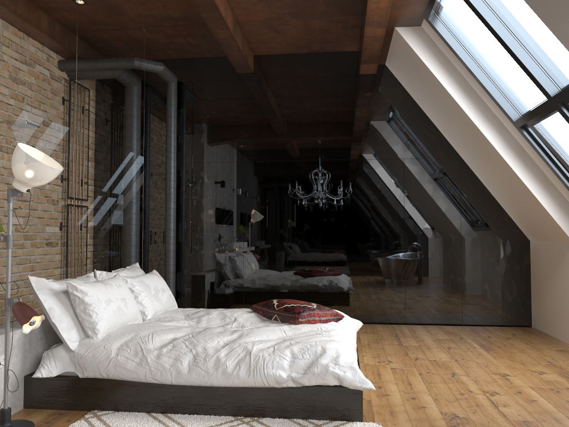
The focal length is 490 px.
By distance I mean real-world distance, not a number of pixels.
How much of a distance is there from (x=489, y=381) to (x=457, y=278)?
7.79ft

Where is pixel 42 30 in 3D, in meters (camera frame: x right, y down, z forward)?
(-1.78, -1.34, 3.62)

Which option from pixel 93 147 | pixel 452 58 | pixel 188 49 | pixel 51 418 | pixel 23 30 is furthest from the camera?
pixel 188 49

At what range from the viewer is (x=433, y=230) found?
5939mm

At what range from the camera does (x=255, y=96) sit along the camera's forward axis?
6.26m

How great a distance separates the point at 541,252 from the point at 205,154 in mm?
4135

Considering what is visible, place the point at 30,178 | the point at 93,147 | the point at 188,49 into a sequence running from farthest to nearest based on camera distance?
the point at 188,49 > the point at 93,147 > the point at 30,178

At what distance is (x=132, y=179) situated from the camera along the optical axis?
203 inches

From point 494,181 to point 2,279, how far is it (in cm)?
483

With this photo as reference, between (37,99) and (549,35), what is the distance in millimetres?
3646

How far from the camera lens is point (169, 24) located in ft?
17.6

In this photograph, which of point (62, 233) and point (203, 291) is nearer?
point (62, 233)

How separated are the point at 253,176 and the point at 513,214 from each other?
3121 mm

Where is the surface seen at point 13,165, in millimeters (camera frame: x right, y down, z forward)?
(-1450, -254, 2632)

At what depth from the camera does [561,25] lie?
9.17 feet

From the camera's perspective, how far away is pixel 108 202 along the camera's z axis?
462 cm

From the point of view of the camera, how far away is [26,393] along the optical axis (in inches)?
120

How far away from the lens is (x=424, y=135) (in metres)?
6.00

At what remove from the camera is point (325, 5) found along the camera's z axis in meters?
4.93

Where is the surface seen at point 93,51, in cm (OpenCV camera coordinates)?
(-169, -144, 437)

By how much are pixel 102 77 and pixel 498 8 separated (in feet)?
11.1

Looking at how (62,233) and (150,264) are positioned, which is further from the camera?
(150,264)

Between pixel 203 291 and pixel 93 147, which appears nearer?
pixel 93 147
